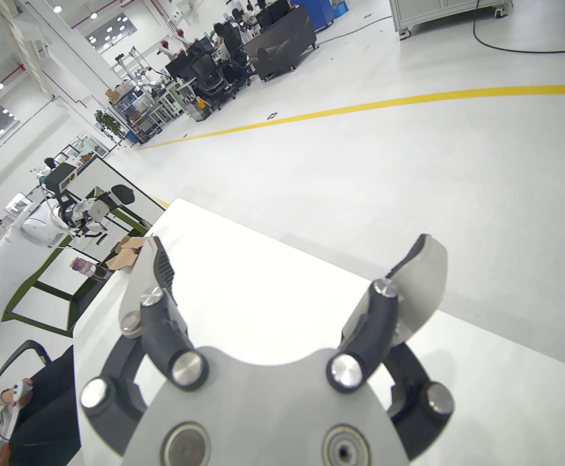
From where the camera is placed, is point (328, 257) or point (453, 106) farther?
point (453, 106)

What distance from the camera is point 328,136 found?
167.9 centimetres

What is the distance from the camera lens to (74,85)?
475.0 cm

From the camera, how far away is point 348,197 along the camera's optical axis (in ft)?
3.979

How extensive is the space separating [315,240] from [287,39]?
2.881 m

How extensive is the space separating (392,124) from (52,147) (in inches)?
296.43

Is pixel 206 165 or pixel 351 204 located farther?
pixel 206 165

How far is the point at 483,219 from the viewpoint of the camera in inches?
30.75

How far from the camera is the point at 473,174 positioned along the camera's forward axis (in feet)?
2.978

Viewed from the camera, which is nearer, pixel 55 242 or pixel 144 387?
pixel 144 387

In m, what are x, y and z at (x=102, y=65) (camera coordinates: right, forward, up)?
(-4.058, 4.475, 3.630)

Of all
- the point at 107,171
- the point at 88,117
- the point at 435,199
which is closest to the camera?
the point at 435,199

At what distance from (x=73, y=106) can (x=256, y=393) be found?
26.007 feet

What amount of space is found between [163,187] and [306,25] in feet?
9.474

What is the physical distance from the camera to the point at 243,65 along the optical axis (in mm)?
3469

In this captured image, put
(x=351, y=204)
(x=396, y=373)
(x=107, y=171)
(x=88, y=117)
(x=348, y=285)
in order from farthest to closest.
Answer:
(x=88, y=117) > (x=107, y=171) > (x=351, y=204) > (x=348, y=285) > (x=396, y=373)

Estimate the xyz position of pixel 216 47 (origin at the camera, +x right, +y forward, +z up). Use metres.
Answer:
(-1.018, 3.415, 2.955)

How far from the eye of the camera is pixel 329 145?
1597 mm

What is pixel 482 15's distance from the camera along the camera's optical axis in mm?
1635

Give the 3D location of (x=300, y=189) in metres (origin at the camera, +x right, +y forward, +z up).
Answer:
(0.159, 1.457, 0.223)

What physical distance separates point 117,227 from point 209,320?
1.668 m

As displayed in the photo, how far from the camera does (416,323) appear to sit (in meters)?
0.072

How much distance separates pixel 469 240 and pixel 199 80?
380.3 cm
